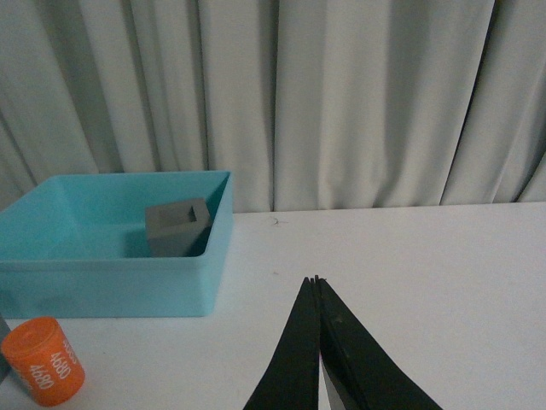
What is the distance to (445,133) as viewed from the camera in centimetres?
56.3

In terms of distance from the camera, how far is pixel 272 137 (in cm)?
58.5

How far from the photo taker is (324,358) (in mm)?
82

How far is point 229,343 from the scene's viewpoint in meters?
0.401

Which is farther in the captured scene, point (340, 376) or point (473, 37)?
point (473, 37)

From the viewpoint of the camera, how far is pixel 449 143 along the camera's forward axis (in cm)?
57.2

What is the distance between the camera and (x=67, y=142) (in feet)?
1.859

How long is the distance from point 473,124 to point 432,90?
0.100m

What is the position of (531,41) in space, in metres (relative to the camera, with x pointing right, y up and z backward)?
(0.368, 0.239, -0.480)

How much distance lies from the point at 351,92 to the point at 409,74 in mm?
91

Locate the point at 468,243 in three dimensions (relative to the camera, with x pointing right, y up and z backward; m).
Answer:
(0.321, -0.056, -0.555)

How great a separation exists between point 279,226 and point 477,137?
1.208 feet

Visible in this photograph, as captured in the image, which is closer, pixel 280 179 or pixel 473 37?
pixel 473 37

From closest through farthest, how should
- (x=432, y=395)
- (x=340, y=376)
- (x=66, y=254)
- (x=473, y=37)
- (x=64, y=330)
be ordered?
(x=340, y=376), (x=432, y=395), (x=64, y=330), (x=473, y=37), (x=66, y=254)

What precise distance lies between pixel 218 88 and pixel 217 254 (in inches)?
10.00

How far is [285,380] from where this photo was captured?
2.47 inches

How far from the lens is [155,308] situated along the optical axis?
1.401 feet

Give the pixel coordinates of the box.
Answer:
(119,286)
